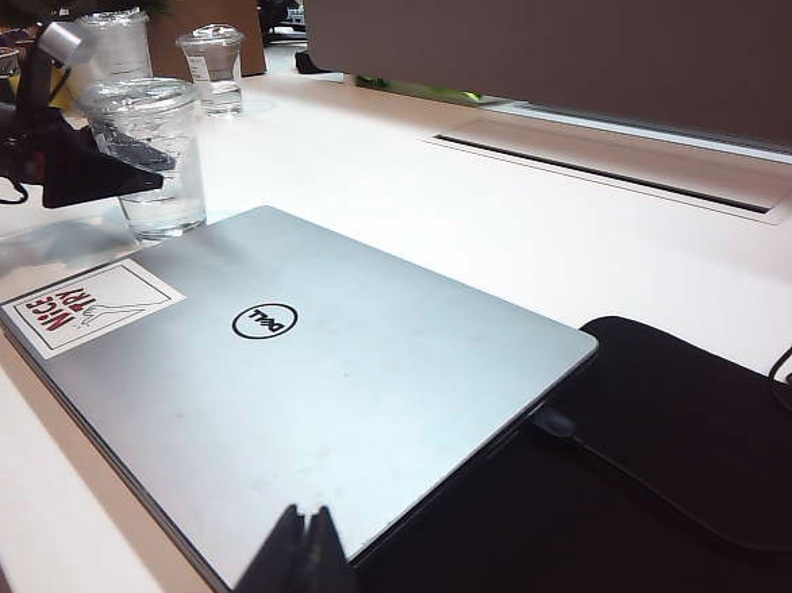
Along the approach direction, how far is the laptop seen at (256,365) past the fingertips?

0.205m

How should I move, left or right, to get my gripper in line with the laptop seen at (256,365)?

left

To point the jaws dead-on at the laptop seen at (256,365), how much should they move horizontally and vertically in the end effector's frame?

left 0.057m, then down 0.130m

